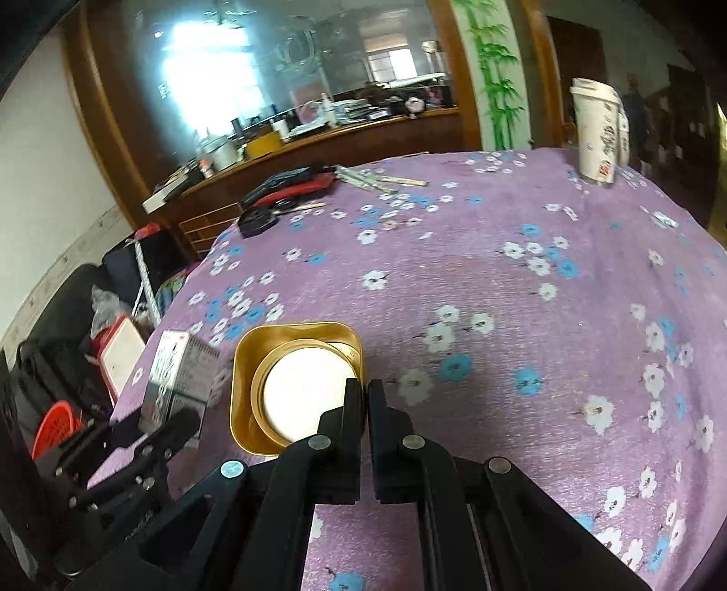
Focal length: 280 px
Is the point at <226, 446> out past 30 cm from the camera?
no
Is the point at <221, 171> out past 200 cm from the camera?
no
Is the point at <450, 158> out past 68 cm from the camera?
no
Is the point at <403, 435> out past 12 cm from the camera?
no
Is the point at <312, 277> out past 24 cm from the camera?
yes
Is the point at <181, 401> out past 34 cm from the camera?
no
